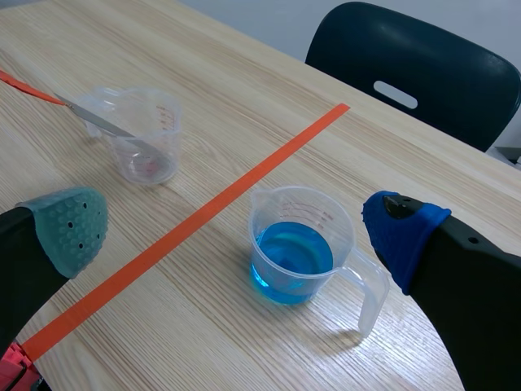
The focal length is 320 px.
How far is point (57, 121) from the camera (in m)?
0.451
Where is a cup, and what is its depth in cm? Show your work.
Position in the image: (285, 212)
Edge pixels: (295, 303), (337, 202)
Size in pixels = sqrt((337 - 295)**2 + (303 - 202)**2) = 109 px
Physical size ~ 10.5 cm
Depth = focal length * physical size / size in pixels = 320 * 10.5 / 109 = 30.8 cm
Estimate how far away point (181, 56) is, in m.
0.603
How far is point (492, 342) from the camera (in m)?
0.070
